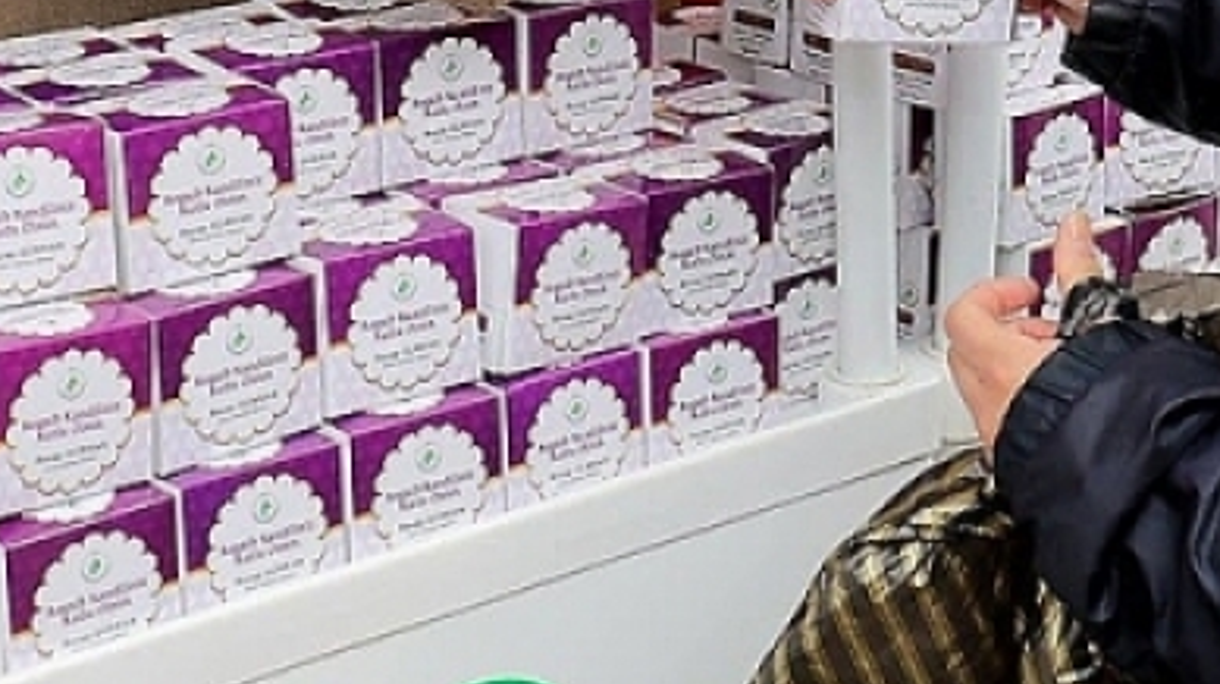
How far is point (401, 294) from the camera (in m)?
1.629
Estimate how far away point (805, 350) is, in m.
1.879
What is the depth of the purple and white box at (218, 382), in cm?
155.5
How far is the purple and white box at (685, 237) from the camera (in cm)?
178.4
